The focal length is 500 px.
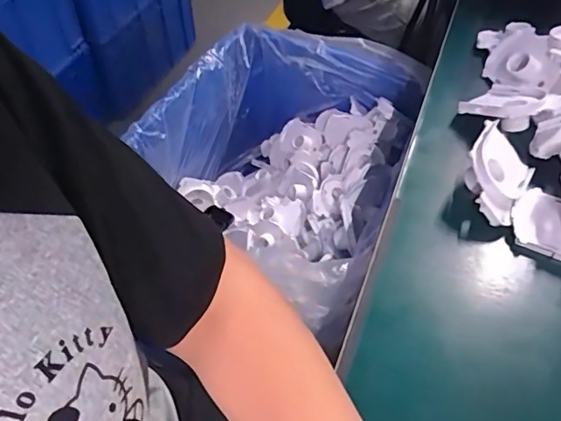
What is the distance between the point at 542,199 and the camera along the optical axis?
471mm

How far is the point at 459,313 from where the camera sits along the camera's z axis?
41.9 cm

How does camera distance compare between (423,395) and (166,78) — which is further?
(166,78)

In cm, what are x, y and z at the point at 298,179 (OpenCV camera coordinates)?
(3.1, -5.4, 88.4)

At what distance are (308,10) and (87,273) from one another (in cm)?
114.8

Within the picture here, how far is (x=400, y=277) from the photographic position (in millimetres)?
435

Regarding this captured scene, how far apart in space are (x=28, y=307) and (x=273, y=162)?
0.761 metres

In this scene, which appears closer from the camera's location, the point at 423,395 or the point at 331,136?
the point at 423,395

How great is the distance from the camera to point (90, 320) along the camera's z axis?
254 millimetres

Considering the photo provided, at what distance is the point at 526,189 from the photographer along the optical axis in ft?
1.575

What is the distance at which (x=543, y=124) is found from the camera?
0.527 m

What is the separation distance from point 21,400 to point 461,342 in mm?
319

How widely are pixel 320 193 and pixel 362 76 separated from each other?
23.2cm

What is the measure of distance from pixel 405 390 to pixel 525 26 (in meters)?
0.448

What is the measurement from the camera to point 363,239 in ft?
2.104

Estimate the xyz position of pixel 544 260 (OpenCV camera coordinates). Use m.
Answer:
(0.230, 0.044, 0.437)

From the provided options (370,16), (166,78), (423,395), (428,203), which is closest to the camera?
(423,395)

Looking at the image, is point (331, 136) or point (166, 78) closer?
point (331, 136)

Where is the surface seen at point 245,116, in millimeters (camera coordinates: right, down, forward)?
(-70, -185, 992)

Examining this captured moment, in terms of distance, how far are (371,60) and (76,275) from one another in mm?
700

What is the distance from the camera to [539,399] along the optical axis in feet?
1.227

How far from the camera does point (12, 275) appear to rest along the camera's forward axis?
223 mm

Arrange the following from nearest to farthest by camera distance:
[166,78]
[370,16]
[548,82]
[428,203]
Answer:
1. [428,203]
2. [548,82]
3. [370,16]
4. [166,78]
